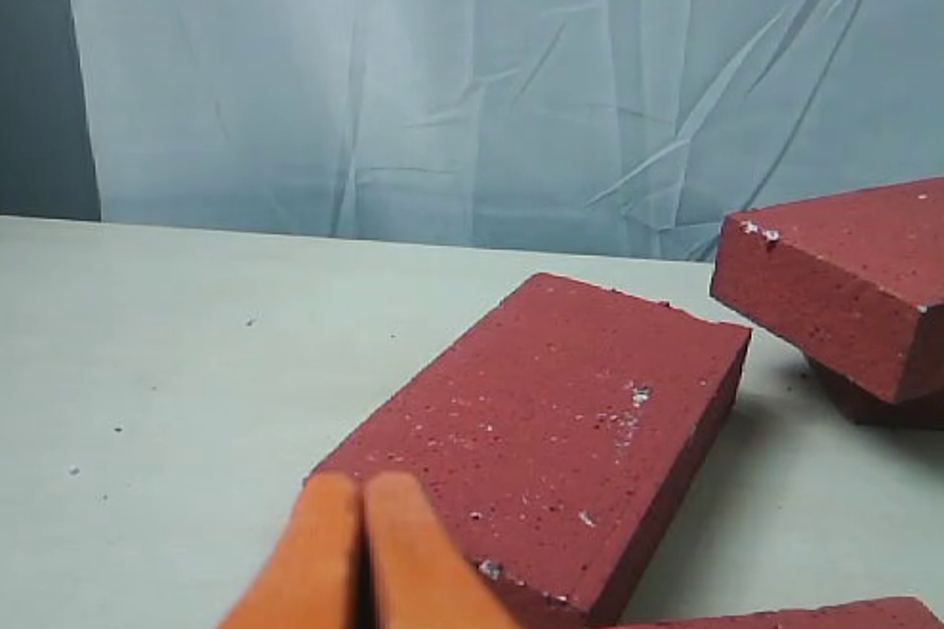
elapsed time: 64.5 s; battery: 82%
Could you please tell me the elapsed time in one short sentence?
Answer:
The elapsed time is 64.5 seconds.
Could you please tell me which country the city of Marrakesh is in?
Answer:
Morocco
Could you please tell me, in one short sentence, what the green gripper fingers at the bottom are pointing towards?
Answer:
The gripper fingers are actually orange, and they point towards a red brick.
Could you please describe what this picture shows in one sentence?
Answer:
Several red bricks lie on a pale tabletop in front of a light, creased curtain, with the orange tips of a gripper at the bottom of the view.
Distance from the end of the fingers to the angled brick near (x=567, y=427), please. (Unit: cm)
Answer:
Roughly 30.1 centimetres.
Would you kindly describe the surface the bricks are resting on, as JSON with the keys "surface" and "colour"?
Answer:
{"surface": "flat tabletop", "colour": "pale off-white"}
